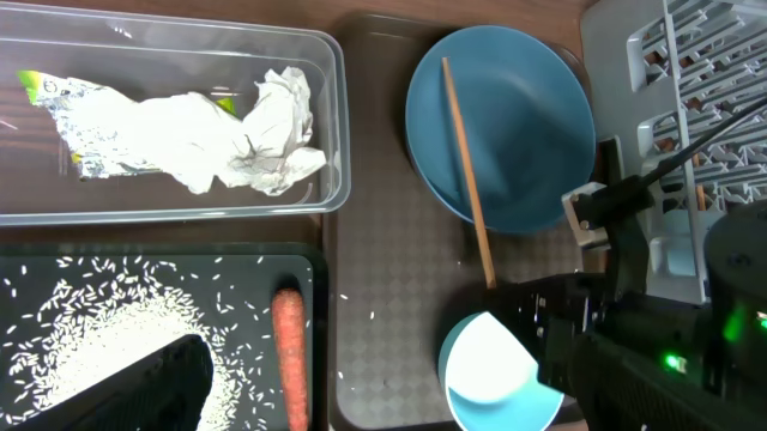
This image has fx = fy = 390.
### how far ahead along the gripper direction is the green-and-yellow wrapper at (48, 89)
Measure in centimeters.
22.0cm or so.

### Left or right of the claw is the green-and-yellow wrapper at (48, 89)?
Hmm, left.

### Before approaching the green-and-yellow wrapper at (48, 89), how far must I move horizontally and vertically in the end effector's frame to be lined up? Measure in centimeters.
It's 24.4cm to the left and 3.2cm up.

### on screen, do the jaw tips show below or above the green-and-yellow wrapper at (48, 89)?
In the camera image, the jaw tips are below the green-and-yellow wrapper at (48, 89).

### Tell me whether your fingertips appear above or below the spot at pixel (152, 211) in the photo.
The fingertips appear below the spot at pixel (152, 211) in the photo.

